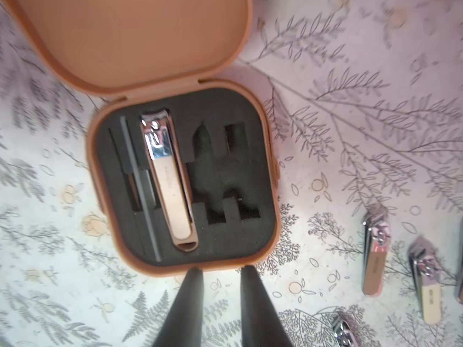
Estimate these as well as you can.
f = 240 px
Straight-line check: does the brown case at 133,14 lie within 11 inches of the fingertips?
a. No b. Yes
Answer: b. Yes
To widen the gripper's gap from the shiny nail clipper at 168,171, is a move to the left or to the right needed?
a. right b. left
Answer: a. right
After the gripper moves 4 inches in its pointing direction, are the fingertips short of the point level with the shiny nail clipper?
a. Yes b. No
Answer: b. No
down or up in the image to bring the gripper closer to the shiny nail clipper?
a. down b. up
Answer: b. up
